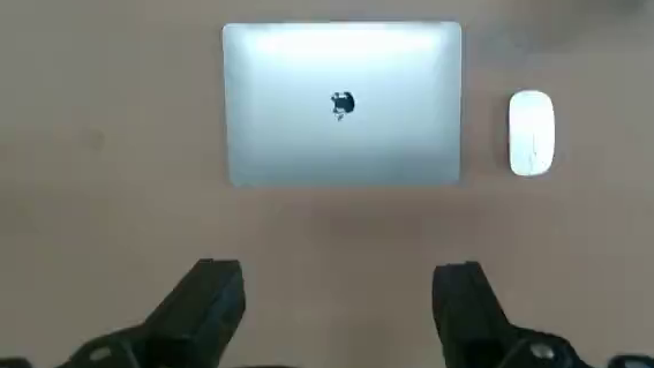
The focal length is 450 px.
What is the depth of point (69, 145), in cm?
58.7
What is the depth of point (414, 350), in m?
0.630
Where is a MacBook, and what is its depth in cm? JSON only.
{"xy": [343, 105], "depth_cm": 57.9}
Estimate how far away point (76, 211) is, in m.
0.598
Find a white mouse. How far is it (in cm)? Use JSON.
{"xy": [531, 134], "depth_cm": 57.9}
